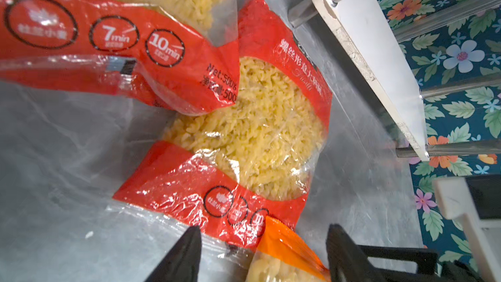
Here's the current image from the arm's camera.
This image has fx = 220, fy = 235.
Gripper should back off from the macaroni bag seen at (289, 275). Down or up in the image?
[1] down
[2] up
[2]

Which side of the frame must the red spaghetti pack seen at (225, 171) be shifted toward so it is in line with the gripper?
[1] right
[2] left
[1]

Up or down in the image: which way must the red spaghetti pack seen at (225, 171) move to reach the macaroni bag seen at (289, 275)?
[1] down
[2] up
[1]

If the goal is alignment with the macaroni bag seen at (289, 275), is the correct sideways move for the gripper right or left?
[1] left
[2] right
[2]

